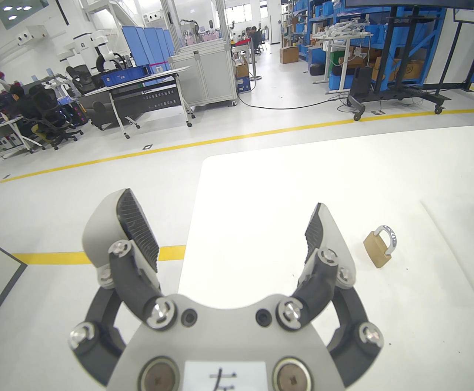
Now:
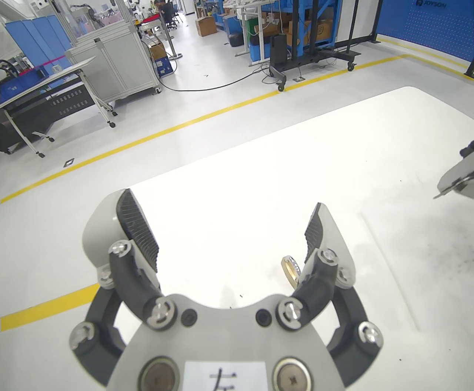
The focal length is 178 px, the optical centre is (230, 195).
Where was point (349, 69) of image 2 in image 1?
[435, 111]
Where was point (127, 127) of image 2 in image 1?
[201, 129]
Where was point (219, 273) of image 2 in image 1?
[296, 237]
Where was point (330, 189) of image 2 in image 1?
[424, 192]
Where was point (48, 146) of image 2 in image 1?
[134, 131]
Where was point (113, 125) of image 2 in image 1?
[190, 125]
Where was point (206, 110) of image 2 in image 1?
[275, 126]
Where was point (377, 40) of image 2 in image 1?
[470, 89]
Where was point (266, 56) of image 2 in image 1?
[345, 87]
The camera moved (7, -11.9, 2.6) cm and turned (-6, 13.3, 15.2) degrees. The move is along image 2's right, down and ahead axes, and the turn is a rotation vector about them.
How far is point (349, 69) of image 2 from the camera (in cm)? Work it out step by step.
Match in image 1: (435, 111)
Lens distortion: too large to triangulate
Depth by eye ≈ 210.1 cm
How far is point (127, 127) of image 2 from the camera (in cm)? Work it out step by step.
Match in image 1: (201, 129)
Lens distortion: small
With the camera's turn undone = (201, 129) rotated by (6, -13.3, -15.2) degrees = (132, 118)
Shift in y = 118 - 127 = -9 px, too small to triangulate
Depth by eye ≈ 219.7 cm
